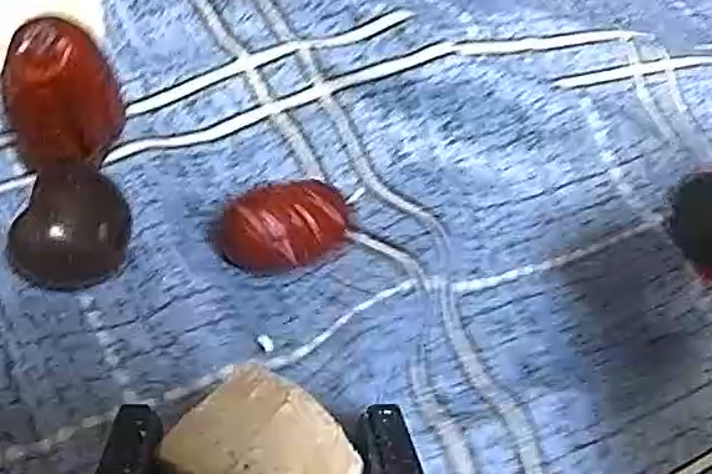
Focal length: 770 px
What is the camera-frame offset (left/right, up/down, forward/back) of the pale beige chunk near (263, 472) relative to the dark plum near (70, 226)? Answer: Right 0.040 meters, down 0.034 meters, back 0.054 meters
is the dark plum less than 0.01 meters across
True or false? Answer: False
